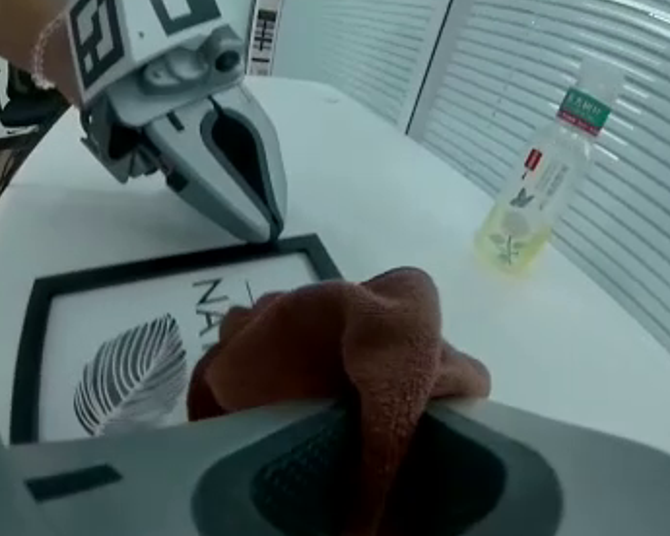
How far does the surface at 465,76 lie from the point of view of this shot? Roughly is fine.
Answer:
about 0.41 metres
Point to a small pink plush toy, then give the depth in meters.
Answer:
No small pink plush toy in view, so I can't say.
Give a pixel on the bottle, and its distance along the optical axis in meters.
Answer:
535,191, 0.21 metres
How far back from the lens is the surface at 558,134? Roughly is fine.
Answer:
about 0.18 metres
